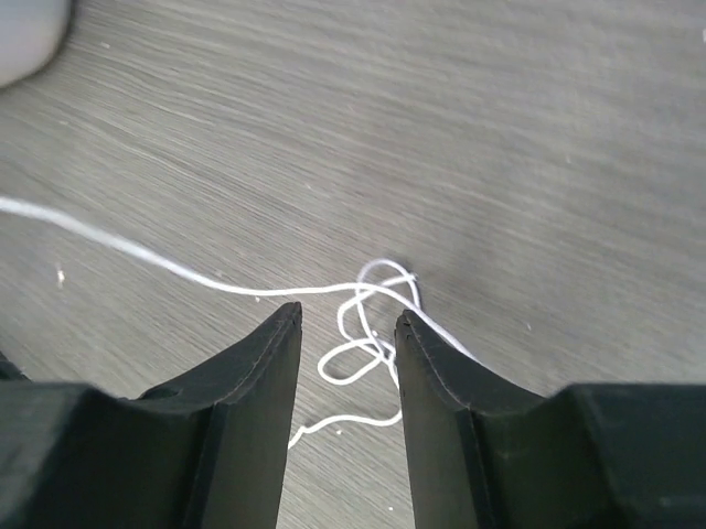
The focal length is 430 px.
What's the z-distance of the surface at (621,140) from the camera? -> approximately 19cm
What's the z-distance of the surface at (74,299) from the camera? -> approximately 35cm
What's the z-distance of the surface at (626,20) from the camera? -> approximately 19cm
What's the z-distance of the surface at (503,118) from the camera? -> approximately 21cm
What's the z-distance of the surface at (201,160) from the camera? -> approximately 29cm
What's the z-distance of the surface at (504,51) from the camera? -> approximately 21cm
